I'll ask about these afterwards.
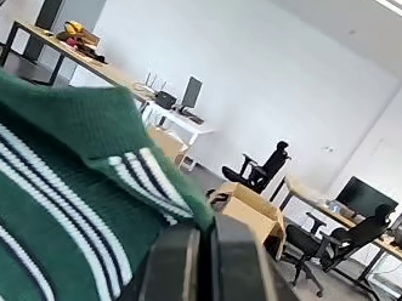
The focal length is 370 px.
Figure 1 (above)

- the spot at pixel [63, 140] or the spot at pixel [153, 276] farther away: spot at pixel [63, 140]
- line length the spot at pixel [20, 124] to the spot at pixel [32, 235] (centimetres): 3
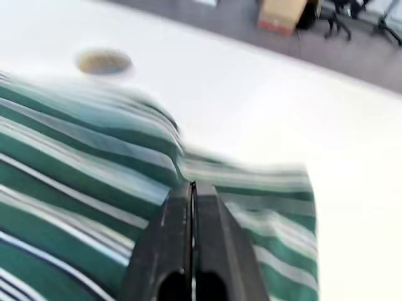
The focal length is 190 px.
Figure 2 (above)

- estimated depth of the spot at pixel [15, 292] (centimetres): 8
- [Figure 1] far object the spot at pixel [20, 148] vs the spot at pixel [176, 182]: spot at pixel [20, 148]
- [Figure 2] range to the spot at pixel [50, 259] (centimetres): 9
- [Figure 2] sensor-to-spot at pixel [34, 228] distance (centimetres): 10
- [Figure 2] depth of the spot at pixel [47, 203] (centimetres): 10
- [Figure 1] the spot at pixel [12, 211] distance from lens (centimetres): 11
